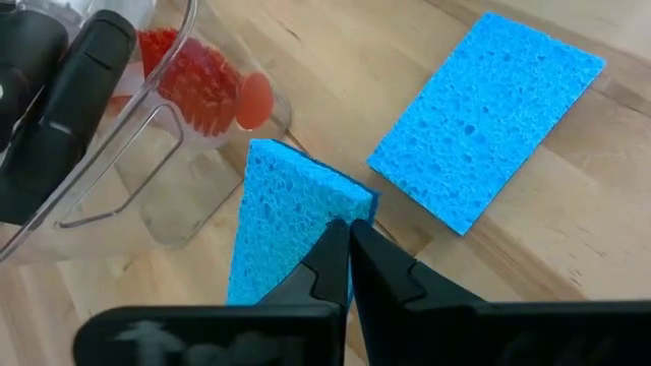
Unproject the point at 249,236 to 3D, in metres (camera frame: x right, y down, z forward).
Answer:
(-0.032, 0.024, 0.143)

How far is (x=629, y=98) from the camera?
153 millimetres

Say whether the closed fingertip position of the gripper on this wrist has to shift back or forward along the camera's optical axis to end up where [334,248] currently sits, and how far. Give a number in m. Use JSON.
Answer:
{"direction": "back", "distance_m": 0.027}

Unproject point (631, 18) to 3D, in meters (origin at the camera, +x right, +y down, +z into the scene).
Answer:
(0.150, -0.079, 0.160)

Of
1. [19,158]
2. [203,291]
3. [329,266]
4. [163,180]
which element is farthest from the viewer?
[203,291]

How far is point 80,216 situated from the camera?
0.150 meters

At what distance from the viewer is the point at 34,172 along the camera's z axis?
0.457 ft

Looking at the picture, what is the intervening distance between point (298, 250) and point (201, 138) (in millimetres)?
83

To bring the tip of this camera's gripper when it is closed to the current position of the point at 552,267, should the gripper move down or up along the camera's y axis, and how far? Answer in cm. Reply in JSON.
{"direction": "down", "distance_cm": 2.2}

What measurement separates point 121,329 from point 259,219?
10.6 cm

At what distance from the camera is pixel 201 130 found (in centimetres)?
16.6

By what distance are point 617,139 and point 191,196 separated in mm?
230

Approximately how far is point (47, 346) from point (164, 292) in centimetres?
12.9

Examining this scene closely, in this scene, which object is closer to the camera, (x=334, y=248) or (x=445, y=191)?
(x=334, y=248)

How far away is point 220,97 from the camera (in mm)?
162

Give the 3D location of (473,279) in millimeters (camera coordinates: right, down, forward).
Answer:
(73, 49, 161)

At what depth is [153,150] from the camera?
5.92 inches

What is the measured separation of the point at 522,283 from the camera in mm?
153

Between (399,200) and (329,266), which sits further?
(399,200)

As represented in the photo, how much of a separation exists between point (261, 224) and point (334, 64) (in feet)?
0.420

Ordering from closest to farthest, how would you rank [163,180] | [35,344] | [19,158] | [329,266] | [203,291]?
[329,266] < [19,158] < [163,180] < [203,291] < [35,344]

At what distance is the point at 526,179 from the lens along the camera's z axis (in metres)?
0.162

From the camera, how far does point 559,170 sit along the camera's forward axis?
0.157 meters

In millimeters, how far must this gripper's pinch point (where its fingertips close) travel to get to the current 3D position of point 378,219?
79

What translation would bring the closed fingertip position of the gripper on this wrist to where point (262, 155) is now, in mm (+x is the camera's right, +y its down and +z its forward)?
(-35, -29, 26)

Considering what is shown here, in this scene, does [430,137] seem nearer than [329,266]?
No

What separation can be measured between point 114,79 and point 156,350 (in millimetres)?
221
